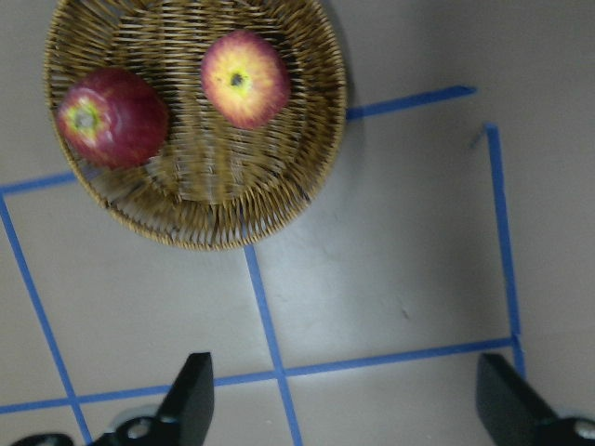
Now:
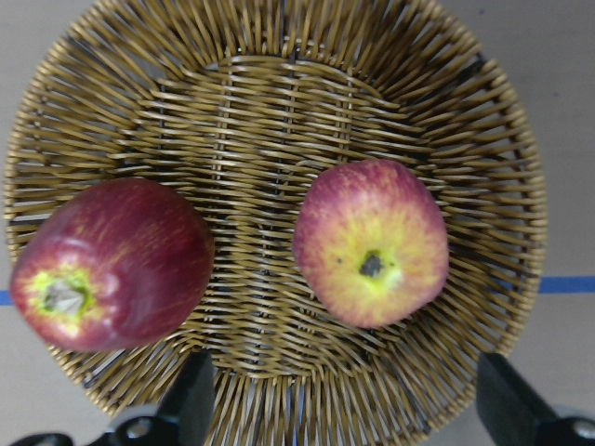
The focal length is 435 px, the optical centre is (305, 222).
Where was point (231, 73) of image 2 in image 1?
[161, 5]
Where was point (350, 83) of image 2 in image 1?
[230, 0]
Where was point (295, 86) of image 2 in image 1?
[199, 7]
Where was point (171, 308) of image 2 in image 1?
[141, 131]
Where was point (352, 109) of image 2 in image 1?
[234, 15]
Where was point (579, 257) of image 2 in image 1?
[392, 87]
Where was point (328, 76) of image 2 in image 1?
out of view
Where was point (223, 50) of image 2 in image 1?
out of view
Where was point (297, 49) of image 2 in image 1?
out of view
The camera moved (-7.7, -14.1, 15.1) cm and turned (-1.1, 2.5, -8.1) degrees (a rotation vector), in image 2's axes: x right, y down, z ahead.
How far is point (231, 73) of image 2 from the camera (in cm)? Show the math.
In image 1: (161, 5)
Lens distortion: small
Corrected for the turn = (161, 5) rotated by (1.1, -2.5, 8.1) degrees = (172, -29)
Disparity in y = -29 - 73 = -102 px
Pixels from centre = -29 - 222 = -251 px
Depth = (focal length * move down - pixels from centre * move ahead) / disparity = (435 * (-14.1) - (-251) * 15.1) / (-102) = (-6133.5 - (-3790.1)) / (-102) = -2343.4 / (-102) = 23.0 cm
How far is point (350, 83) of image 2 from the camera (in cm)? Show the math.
In image 1: (230, 0)
Lens distortion: small
Corrected for the turn = (230, 0) rotated by (1.1, -2.5, 8.1) degrees = (243, -22)
Disparity in x = 243 - 350 = -107 px
Pixels from centre = 243 - 305 = -62 px
Depth = (focal length * move right - pixels from centre * move ahead) / disparity = (435 * (-7.7) - (-62) * 15.1) / (-107) = (-3349.5 - (-936.2)) / (-107) = -2413.3 / (-107) = 22.6 cm
